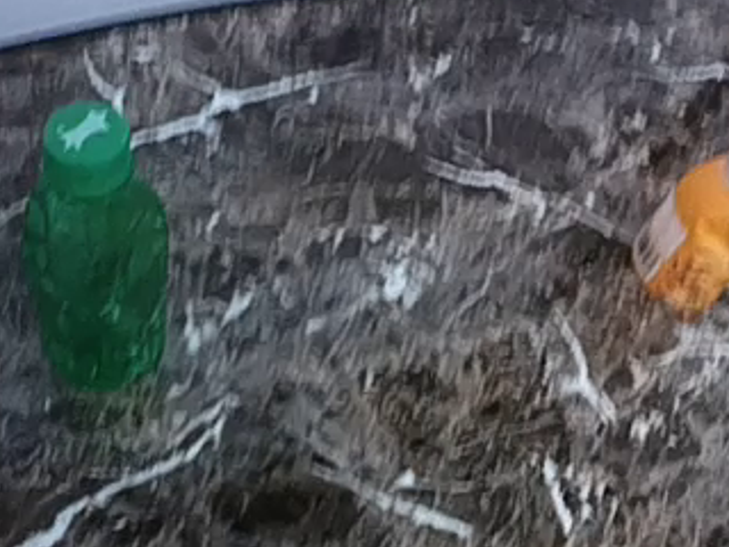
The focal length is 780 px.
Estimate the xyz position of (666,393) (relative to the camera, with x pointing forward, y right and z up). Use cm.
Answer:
(43.7, 18.0, -6.8)

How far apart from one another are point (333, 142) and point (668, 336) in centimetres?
24.0

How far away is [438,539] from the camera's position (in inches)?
14.15

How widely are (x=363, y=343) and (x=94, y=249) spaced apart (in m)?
0.177

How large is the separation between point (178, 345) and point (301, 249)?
90 millimetres

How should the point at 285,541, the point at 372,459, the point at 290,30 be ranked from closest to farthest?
the point at 285,541 < the point at 372,459 < the point at 290,30

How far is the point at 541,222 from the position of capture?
48.5cm

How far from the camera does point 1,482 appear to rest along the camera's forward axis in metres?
0.323

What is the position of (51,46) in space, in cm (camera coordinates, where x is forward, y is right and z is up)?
(47.5, -20.4, 15.3)

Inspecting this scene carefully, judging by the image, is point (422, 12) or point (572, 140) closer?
point (572, 140)

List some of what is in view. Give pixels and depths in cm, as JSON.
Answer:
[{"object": "green bottle", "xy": [94, 265], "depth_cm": 27.0}]

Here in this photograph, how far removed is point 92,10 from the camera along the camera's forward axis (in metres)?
0.508

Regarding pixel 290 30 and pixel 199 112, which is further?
pixel 290 30

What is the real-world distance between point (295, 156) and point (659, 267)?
0.755 ft

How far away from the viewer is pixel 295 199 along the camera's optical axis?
17.63 inches

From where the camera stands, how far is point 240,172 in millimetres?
450

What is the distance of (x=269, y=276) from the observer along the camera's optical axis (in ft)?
1.367

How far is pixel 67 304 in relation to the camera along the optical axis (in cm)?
28.0
